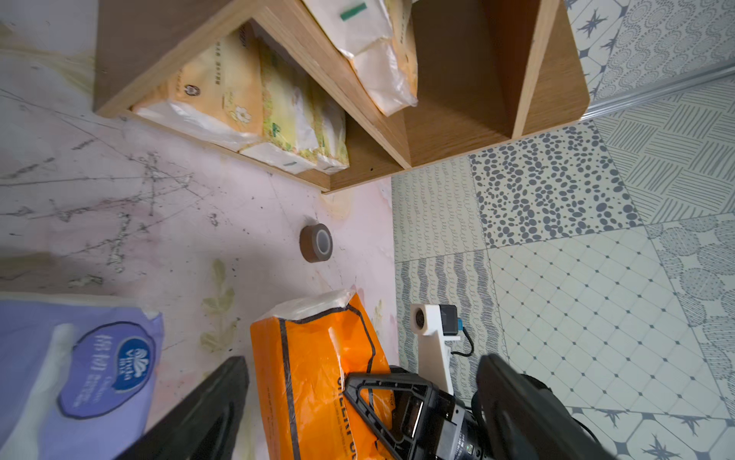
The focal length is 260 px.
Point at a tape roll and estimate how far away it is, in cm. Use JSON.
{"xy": [315, 238], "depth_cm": 39.6}
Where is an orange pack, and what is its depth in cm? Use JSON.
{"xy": [310, 350], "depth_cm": 20.2}
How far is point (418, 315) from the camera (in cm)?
29.7
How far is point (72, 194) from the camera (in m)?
0.185
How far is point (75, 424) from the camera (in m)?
0.127
